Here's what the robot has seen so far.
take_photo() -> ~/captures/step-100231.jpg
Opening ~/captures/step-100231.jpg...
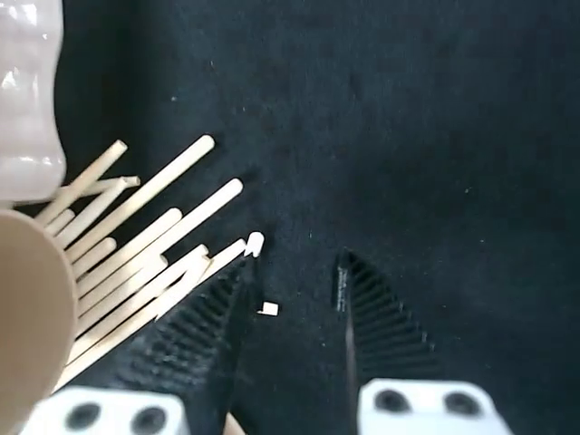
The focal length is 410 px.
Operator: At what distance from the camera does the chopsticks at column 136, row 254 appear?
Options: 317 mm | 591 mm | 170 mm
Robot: 170 mm
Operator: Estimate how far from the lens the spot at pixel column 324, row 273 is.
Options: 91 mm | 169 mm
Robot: 169 mm
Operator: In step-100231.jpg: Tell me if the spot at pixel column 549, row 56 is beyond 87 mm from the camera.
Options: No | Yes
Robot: Yes
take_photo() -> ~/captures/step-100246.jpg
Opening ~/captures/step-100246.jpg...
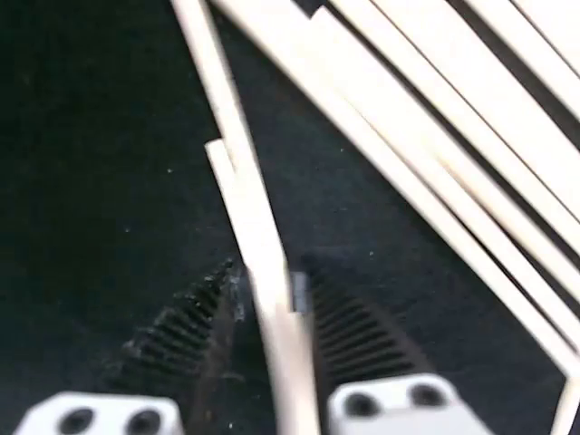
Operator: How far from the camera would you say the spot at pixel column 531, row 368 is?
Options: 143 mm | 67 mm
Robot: 143 mm
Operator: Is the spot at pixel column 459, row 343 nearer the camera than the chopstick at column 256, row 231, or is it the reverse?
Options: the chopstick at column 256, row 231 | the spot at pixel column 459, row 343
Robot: the chopstick at column 256, row 231
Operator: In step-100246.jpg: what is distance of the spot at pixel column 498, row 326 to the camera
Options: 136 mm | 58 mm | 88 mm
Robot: 136 mm
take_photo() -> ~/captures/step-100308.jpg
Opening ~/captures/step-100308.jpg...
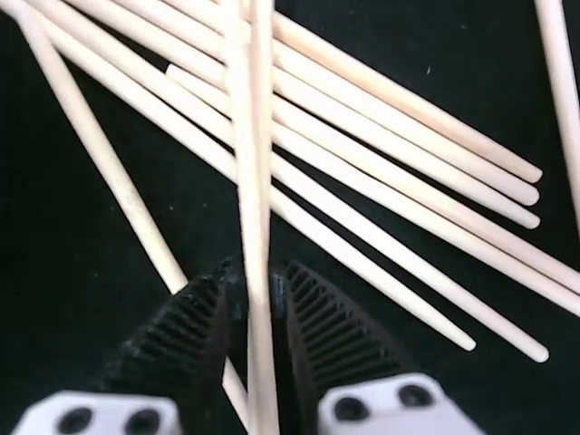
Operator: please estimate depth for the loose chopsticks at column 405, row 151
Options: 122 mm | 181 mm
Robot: 122 mm
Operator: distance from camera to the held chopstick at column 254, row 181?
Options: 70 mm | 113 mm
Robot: 113 mm
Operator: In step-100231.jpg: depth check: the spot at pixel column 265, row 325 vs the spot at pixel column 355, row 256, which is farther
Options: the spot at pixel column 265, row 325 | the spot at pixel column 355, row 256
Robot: the spot at pixel column 265, row 325
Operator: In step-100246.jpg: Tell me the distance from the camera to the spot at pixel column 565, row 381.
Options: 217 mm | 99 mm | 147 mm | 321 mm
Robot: 147 mm
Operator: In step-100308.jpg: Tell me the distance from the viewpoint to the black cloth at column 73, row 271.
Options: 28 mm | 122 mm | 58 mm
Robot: 122 mm
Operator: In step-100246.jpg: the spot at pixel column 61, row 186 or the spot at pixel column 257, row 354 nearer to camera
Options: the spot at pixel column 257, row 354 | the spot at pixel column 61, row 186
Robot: the spot at pixel column 61, row 186
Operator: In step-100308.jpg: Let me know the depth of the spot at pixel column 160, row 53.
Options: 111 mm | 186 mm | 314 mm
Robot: 111 mm
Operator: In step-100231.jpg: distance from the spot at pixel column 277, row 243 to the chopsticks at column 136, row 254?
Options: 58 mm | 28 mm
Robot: 58 mm
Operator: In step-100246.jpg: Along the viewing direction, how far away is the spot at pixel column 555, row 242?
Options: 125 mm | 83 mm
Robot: 125 mm
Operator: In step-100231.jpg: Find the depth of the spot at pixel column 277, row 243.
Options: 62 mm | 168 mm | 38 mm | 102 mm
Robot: 168 mm
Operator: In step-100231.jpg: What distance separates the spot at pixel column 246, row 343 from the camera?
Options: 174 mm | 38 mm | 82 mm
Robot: 174 mm
